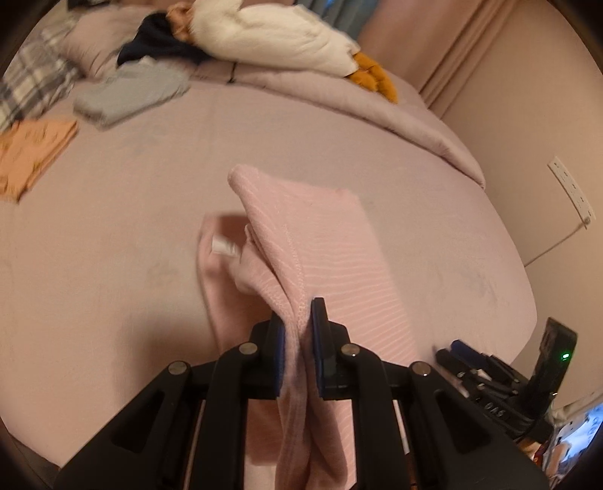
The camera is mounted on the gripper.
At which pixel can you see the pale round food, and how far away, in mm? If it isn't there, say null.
null
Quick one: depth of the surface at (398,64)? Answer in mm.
approximately 1013 millimeters
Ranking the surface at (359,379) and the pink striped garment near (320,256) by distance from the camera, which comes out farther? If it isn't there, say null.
the pink striped garment near (320,256)
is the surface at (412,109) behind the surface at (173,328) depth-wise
yes
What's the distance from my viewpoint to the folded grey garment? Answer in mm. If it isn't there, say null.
approximately 276 millimeters
